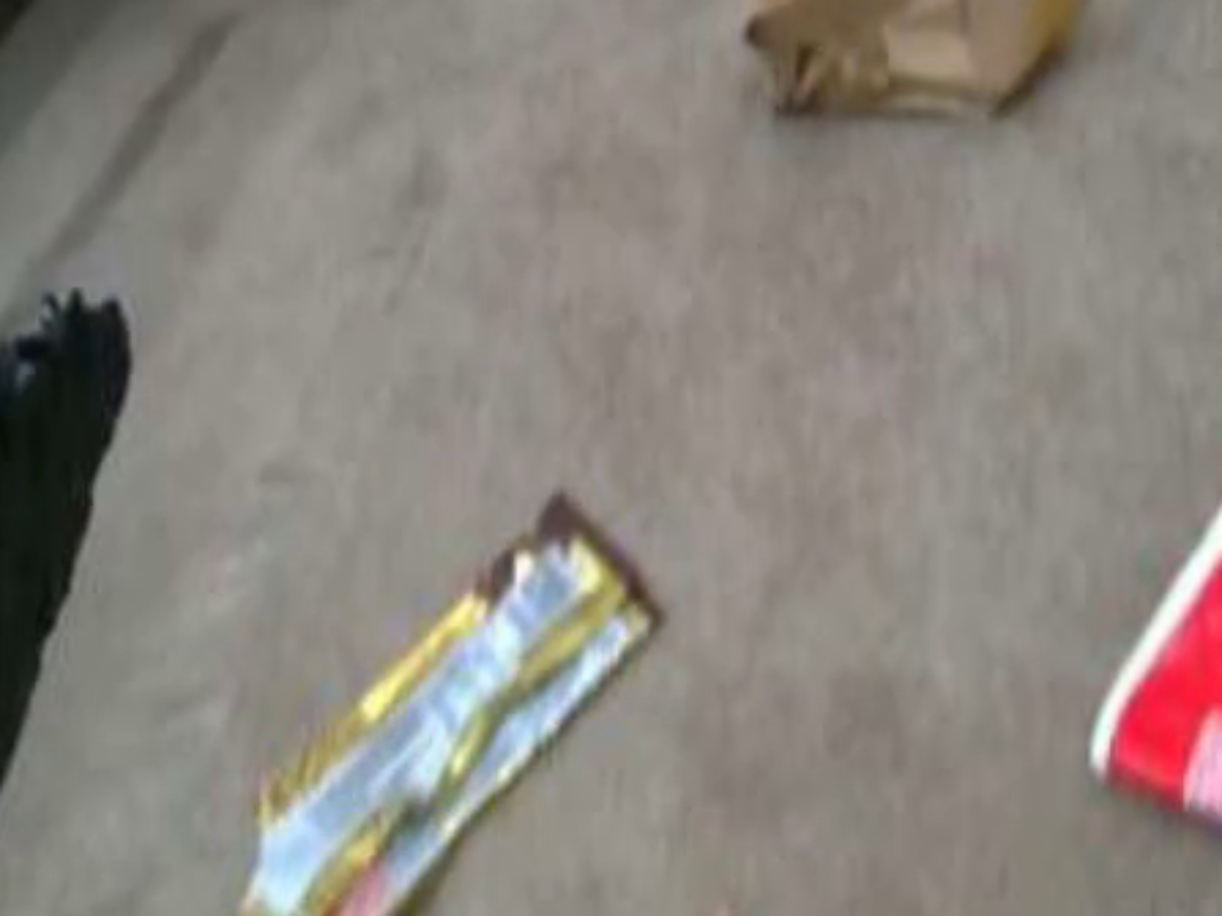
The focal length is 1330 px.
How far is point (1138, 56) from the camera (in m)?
0.690
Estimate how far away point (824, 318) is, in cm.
65.2
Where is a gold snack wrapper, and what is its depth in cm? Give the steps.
Position in the image: (384, 794)
Opposite edges: (366, 689), (490, 801)
Size in the image = √((490 − 366)² + (801 − 689)²) = 167 px
True size ≈ 6.7 cm
Depth = focal length × true size ÷ size in the image = 1330 × 6.7 ÷ 167 = 53.4 cm
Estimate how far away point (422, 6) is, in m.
1.039
